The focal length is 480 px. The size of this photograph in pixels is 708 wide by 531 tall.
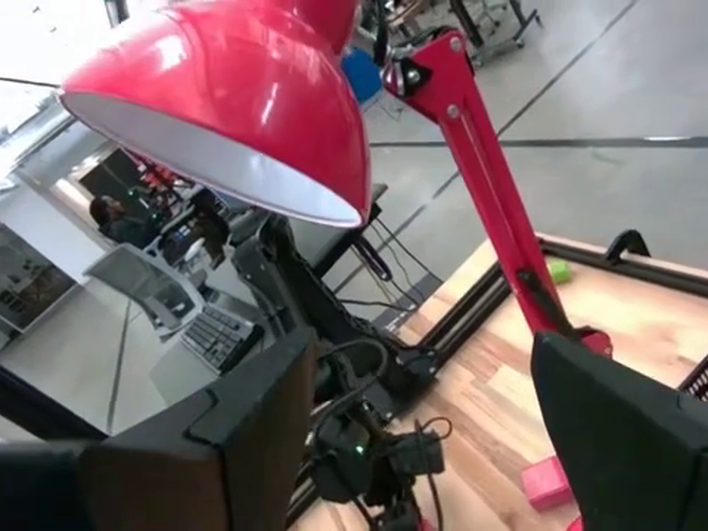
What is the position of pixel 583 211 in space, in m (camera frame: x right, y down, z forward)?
(1.202, -0.282, 2.434)

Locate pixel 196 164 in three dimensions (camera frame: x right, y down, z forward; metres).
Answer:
(-0.076, -0.049, 0.238)

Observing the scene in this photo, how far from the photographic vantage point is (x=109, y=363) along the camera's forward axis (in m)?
4.510

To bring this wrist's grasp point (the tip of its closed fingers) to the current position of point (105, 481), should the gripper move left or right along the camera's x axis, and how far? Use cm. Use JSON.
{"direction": "left", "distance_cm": 3.6}

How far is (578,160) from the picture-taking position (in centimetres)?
281.8

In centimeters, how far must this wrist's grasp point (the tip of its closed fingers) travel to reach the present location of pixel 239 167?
16.2

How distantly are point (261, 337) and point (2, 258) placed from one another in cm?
534.7

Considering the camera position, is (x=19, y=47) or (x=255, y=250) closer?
(x=255, y=250)

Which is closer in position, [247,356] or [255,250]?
[255,250]

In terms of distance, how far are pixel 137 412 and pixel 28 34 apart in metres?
3.369

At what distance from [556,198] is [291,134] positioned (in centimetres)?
280.7

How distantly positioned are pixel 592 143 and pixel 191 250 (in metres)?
2.914

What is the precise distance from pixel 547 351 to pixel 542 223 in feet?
8.808

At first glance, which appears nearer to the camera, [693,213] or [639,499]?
[639,499]

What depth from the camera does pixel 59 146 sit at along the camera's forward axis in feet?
16.646

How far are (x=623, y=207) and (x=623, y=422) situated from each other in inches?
100.82

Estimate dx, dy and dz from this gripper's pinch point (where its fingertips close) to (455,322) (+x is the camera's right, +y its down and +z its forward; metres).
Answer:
(0.178, 0.090, 0.802)

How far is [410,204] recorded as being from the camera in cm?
383.8

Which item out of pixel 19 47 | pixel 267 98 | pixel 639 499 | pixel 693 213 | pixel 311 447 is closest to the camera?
pixel 639 499

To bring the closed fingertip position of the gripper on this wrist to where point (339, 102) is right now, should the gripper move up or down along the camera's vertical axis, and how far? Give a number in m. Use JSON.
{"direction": "up", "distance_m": 0.078}

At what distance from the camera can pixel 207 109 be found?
0.476ft

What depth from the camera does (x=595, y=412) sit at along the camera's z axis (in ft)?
0.257

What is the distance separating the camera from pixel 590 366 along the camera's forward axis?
0.083 meters

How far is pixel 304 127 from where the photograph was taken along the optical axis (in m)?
0.157

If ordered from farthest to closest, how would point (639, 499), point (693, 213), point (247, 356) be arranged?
point (693, 213), point (247, 356), point (639, 499)

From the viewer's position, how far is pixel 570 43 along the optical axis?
421.6 cm

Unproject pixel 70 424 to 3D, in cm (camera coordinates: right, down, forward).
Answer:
(-37.1, 20.8, 64.4)
